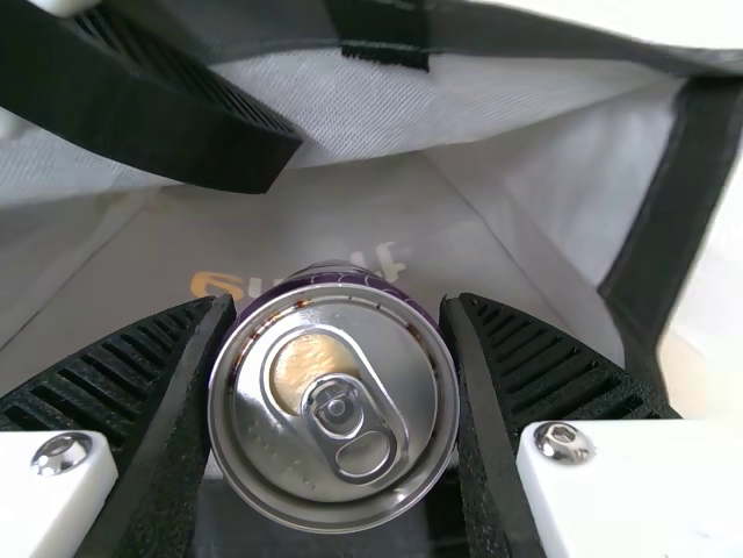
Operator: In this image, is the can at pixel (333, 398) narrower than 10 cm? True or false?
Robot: True.
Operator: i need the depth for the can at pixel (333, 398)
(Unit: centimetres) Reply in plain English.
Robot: The can at pixel (333, 398) is at a depth of 9.6 cm.
